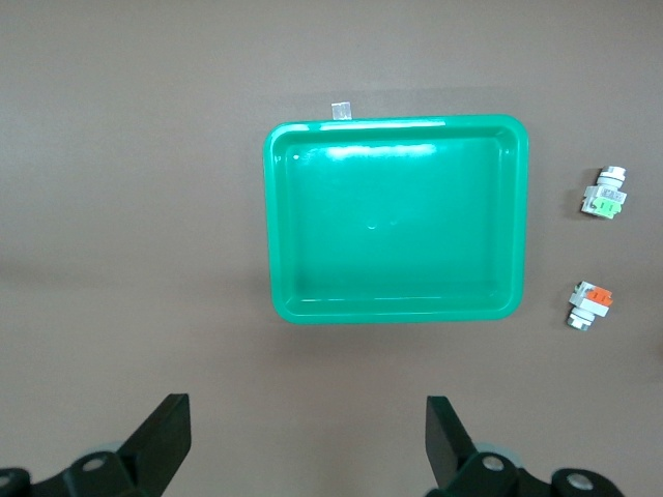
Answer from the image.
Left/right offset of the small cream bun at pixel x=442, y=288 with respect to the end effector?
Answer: I can't tell, because I don't see any small cream bun.
Point to the green tray.
Answer: x=394, y=310
Distance and direction, both horizontal and vertical, from the gripper's aim to the small tape scrap at pixel x=342, y=110?
Answer: Slide 20 mm to the right and 215 mm up.
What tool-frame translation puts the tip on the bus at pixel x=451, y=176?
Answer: I'd need a view that shows the bus, and this one doesn't.
